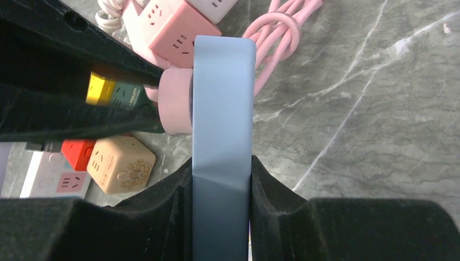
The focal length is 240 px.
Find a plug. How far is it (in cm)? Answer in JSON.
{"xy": [122, 160], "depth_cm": 27.9}
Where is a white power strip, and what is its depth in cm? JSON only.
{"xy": [53, 180], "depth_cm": 35.7}
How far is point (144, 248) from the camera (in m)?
0.06
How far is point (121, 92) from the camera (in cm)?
27.7
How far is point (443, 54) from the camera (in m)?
0.18
